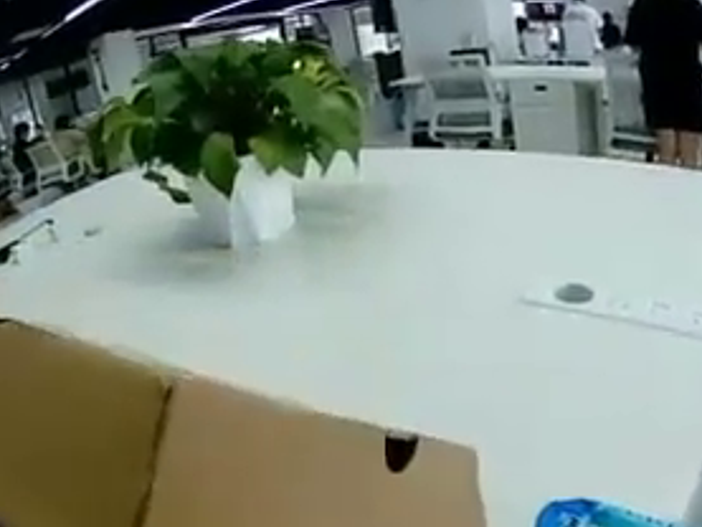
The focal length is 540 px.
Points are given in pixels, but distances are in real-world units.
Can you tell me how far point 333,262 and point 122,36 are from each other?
6575mm

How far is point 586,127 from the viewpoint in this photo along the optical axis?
2.865 m

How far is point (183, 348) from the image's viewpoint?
49.6 centimetres

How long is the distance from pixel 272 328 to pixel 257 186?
0.899 feet

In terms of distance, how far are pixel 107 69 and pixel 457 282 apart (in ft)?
22.998

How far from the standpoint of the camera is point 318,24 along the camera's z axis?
5770 millimetres

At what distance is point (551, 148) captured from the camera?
291.3 centimetres

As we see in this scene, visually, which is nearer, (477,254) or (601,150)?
(477,254)

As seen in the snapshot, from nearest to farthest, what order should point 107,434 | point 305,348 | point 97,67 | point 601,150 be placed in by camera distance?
point 107,434
point 305,348
point 601,150
point 97,67

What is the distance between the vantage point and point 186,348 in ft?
1.622

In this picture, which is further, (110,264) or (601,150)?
(601,150)

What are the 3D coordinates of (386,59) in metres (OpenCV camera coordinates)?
(0.397, -2.209, 5.456)

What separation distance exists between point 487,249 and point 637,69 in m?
2.589

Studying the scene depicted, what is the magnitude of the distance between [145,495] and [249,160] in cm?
64.7

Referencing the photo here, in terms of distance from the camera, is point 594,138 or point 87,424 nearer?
point 87,424

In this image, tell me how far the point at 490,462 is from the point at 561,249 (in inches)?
13.54

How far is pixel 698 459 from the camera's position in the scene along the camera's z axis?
0.265 m

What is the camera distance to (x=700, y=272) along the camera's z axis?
0.484m

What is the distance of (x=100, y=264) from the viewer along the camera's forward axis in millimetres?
816

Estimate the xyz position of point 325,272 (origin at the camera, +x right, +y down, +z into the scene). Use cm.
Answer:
(-2.9, 1.0, 60.9)

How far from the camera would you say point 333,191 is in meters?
0.938

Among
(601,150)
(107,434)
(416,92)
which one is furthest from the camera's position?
(416,92)

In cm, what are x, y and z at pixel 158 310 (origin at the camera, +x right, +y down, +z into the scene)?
(-22.5, 5.0, 59.6)
